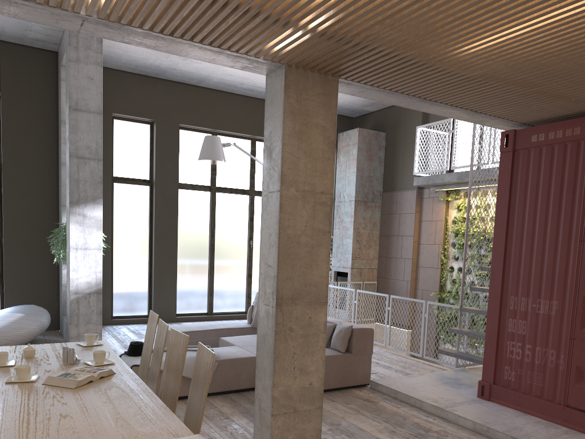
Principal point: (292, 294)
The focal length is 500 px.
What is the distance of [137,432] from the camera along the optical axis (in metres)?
2.49

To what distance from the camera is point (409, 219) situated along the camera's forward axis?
441 inches

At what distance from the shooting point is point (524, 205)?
548cm

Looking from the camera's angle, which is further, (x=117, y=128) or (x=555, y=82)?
(x=117, y=128)

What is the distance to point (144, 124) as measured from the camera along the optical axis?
34.4 ft

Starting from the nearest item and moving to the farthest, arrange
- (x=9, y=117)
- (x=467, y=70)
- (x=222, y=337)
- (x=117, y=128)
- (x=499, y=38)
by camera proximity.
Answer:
(x=499, y=38) < (x=467, y=70) < (x=222, y=337) < (x=9, y=117) < (x=117, y=128)

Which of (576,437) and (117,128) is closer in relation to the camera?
(576,437)

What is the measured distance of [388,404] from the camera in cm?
593

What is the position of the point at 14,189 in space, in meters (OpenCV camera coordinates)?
(-4.99, -1.89, 9.00)

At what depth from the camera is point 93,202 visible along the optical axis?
8113mm

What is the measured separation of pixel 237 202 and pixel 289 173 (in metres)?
7.81

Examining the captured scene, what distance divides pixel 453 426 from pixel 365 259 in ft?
23.1

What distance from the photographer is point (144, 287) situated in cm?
1086

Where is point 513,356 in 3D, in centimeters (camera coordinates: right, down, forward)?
(249, 69, 562)

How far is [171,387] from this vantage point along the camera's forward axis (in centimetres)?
354

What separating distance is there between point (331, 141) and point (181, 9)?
1618 millimetres

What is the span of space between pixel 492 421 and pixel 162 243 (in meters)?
7.78

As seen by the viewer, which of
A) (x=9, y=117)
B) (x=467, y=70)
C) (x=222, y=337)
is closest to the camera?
(x=467, y=70)

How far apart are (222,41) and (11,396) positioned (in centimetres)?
274

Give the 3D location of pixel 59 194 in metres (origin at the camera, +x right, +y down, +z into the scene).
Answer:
(-4.32, -1.86, 9.28)

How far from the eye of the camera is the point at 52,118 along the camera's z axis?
917 cm

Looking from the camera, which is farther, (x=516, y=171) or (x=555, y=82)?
(x=516, y=171)

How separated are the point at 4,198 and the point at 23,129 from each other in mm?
1283
